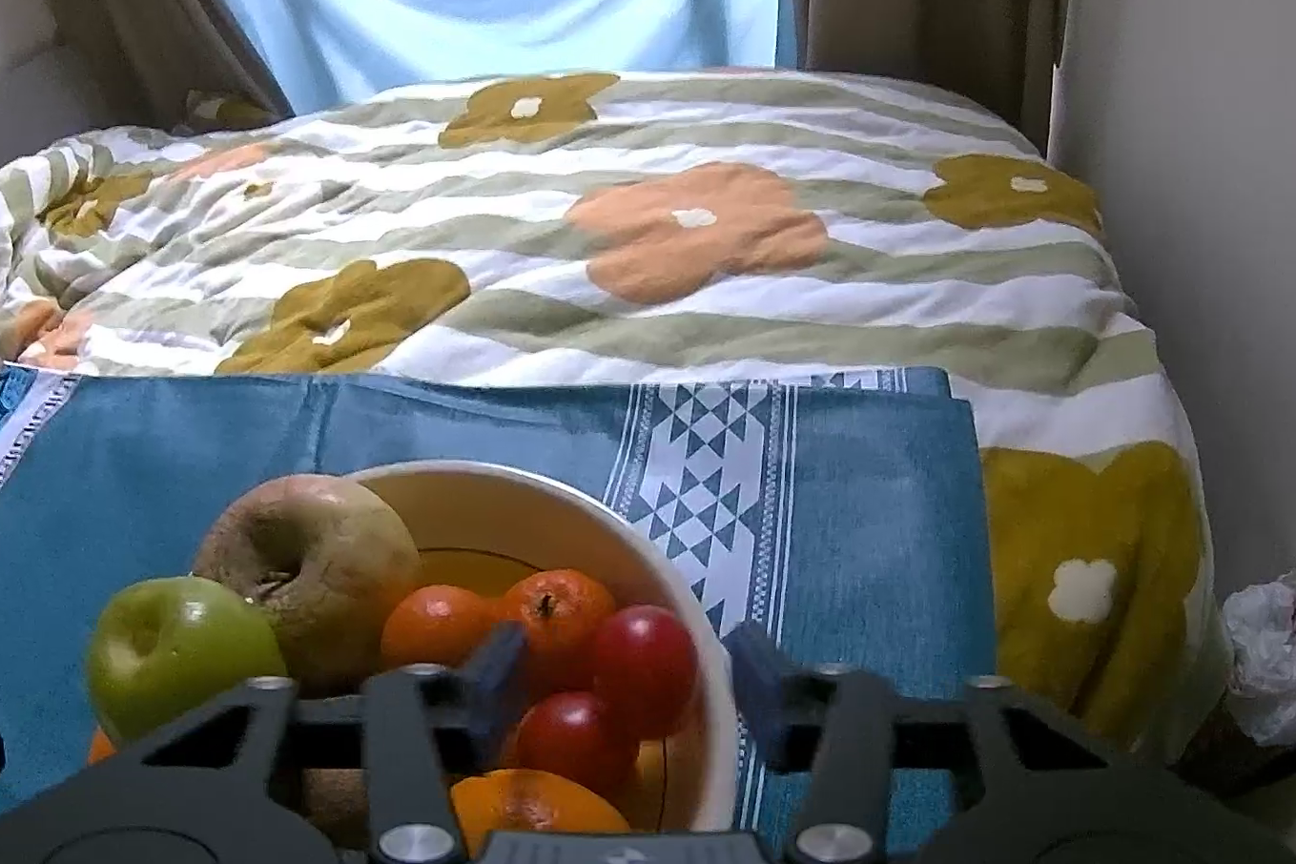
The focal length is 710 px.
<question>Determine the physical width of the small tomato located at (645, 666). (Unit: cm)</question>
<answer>My estimate is 2.9 cm.</answer>
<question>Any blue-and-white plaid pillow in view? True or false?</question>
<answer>false</answer>
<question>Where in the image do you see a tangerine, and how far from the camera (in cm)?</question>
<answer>(562, 613), 20.1 cm</answer>
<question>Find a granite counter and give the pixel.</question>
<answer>I can't see the granite counter here.</answer>
